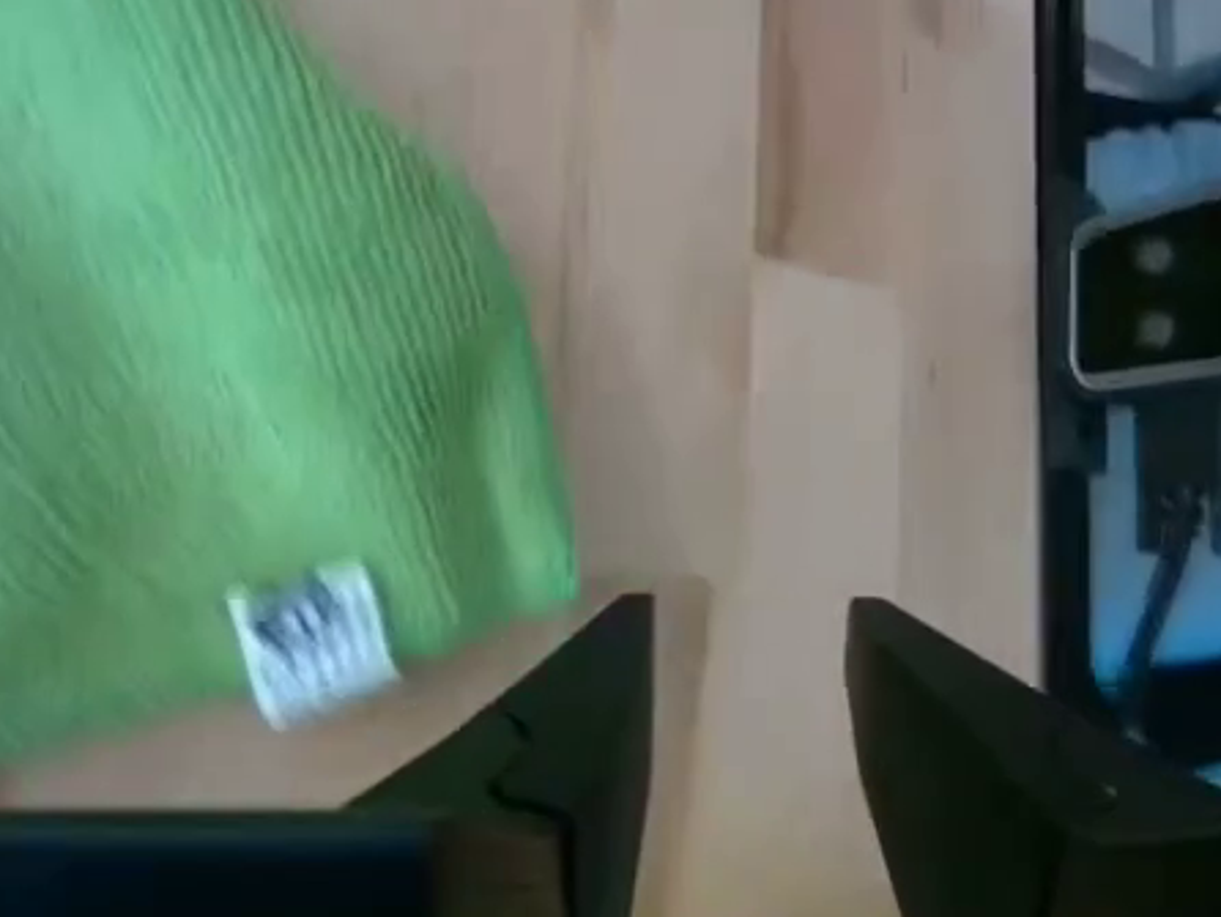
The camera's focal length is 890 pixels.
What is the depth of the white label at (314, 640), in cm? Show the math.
Real span ≈ 1.9 cm
Opposite edges: (298, 582), (334, 711)
Apparent span = √((334 - 298)² + (711 - 582)²) = 134 px
Distance from the camera = focal length · real span / apparent span = 890 · 1.9 / 134 = 12.6 cm
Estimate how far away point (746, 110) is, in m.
0.170
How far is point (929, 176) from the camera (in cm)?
19.5
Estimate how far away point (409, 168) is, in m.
0.123
